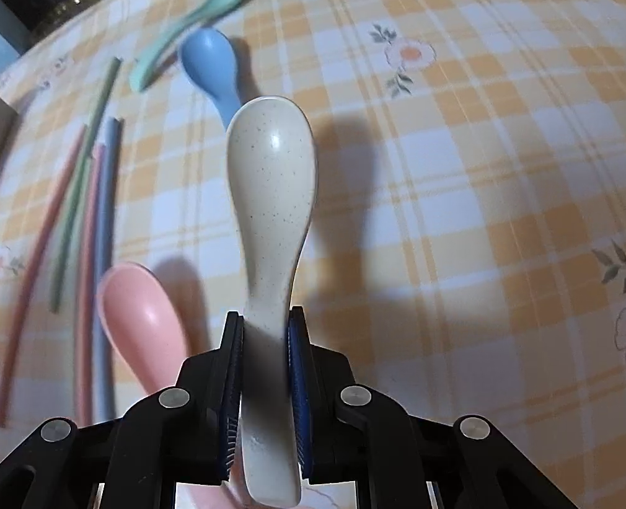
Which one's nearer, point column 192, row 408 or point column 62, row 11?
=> point column 192, row 408
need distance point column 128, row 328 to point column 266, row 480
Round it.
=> 10 cm
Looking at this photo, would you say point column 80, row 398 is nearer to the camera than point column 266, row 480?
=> no
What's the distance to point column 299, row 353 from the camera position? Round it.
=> 10 cm
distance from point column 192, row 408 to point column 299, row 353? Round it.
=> 3 cm
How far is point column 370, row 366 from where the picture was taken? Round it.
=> 14 cm
